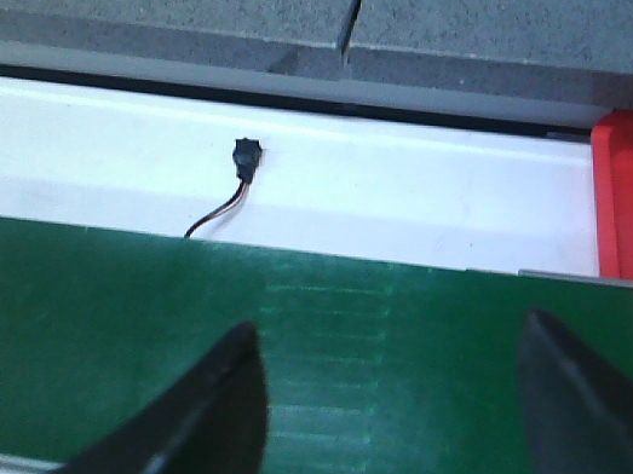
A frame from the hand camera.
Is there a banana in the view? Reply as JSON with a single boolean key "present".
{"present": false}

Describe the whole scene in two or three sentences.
A wide dark green surface that looks like a conveyor belt runs across the lower part of the view, with a white strip behind it and grey slabs along the top. A small black piece with thin wires lies on the white strip, and part of a red tray-like object shows at the right edge. Two blurry dark gripper fingers reach in from the bottom and right.

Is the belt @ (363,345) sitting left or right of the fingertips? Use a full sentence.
Measured against the claw, the belt @ (363,345) lies left.

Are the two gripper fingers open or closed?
Open, spread apart

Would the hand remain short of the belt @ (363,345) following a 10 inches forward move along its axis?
no

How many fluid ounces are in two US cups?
Two US cups hold 16 US fluid ounces.

